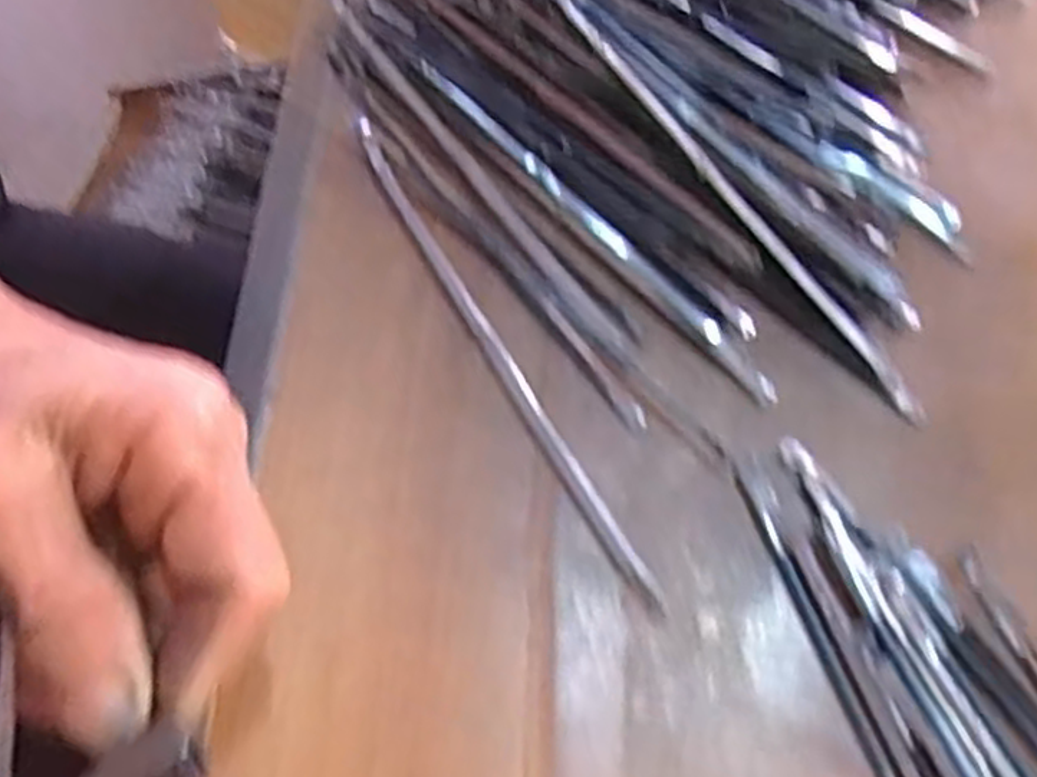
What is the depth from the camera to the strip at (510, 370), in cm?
31.1
